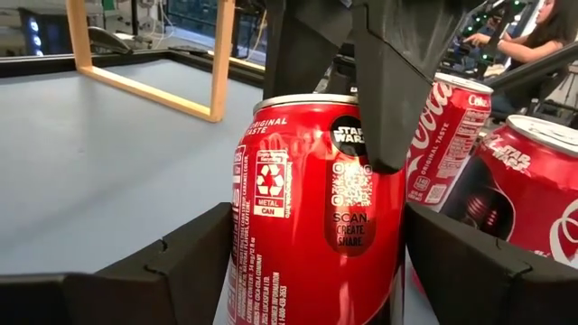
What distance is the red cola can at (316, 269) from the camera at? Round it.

0.08 metres.

